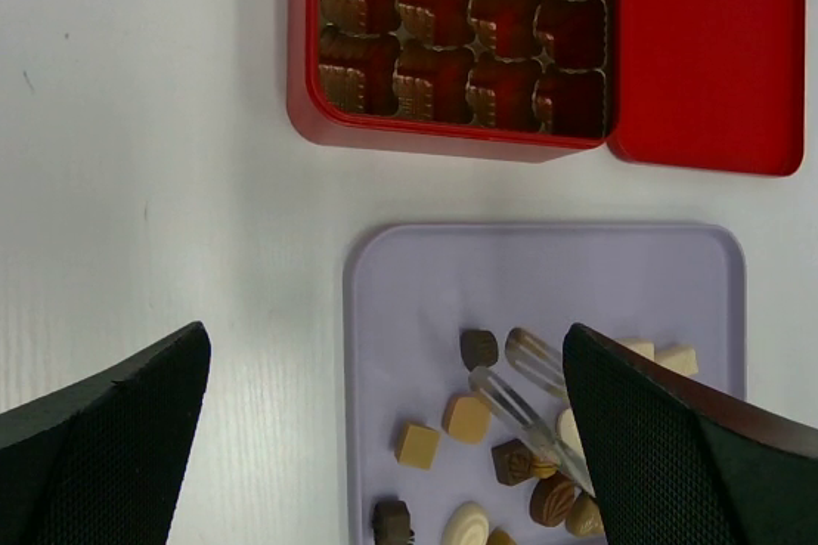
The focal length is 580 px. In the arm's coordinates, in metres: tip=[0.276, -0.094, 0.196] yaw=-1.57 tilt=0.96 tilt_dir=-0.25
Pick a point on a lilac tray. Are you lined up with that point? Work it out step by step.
Lilac tray: at (665, 285)
Where the gripper would land if lowered straight down: (273, 315)
Gap right in the picture ≈ 0.278 m
Gap up in the picture ≈ 0.019 m
Picture right, in the arm's axes = (cos(yaw), sin(yaw)) = (cos(-1.57), sin(-1.57)) = (0.001, -1.000)
Picture up, in the arm's axes = (-sin(yaw), cos(yaw)) = (1.000, 0.001)
Move = gap right × picture right + gap up × picture up = 0.278 × (0.001, -1.000) + 0.019 × (1.000, 0.001) = (0.019, -0.278) m
Target = tip + move = (0.276, -0.094) + (0.019, -0.278) = (0.295, -0.372) m
Distance to move = √(0.019² + (-0.278)²) = 0.279 m
Lined up (within 0.02 m)? 0.279 ≥ 0.02, so no
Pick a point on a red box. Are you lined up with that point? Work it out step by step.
Red box: at (700, 71)
Where the gripper would land if lowered straight down: (273, 315)
Gap right in the picture ≈ 0.309 m
Gap up in the picture ≈ 0.178 m
Picture right, in the arm's axes = (cos(yaw), sin(yaw)) = (cos(-1.57), sin(-1.57)) = (0.001, -1.000)
Picture up, in the arm's axes = (-sin(yaw), cos(yaw)) = (1.000, 0.001)
Move = gap right × picture right + gap up × picture up = 0.309 × (0.001, -1.000) + 0.178 × (1.000, 0.001) = (0.178, -0.309) m
Target = tip + move = (0.276, -0.094) + (0.178, -0.309) = (0.454, -0.403) m
Distance to move = √(0.178² + (-0.309)²) = 0.357 m
Lined up (within 0.02 m)? 0.357 ≥ 0.02, so no
